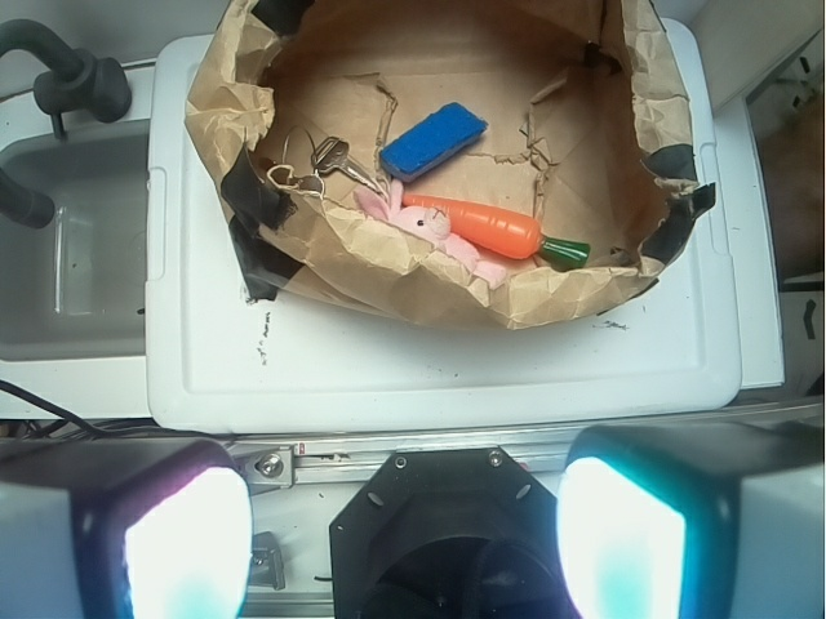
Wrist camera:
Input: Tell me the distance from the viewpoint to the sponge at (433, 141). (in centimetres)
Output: 28.1 centimetres
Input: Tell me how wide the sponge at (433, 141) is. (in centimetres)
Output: 3.1 centimetres
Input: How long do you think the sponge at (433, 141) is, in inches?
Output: 2.8 inches
